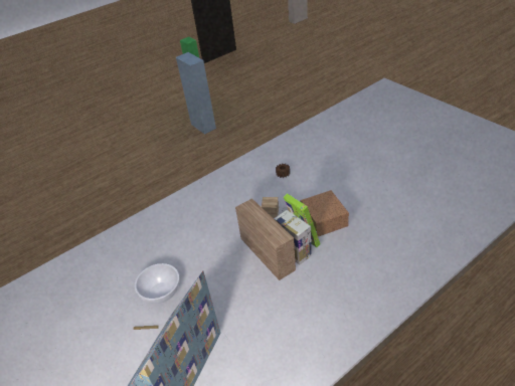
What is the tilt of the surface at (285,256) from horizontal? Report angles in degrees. 90 degrees
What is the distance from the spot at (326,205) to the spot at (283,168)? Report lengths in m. 0.19 m
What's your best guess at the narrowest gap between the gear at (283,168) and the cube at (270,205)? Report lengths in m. 0.10 m
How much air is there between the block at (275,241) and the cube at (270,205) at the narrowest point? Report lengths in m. 0.04 m
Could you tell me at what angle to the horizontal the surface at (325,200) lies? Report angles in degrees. 0 degrees
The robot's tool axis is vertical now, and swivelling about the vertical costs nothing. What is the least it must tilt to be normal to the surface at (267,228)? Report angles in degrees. 1 degree
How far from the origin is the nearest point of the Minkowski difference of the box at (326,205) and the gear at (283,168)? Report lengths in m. 0.12 m
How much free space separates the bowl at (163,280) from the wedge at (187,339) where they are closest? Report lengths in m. 0.03 m
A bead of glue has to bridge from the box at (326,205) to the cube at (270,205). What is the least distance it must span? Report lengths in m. 0.05 m
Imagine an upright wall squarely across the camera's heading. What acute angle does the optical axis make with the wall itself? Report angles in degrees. 48 degrees
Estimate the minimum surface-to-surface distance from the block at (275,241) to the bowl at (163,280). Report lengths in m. 0.15 m
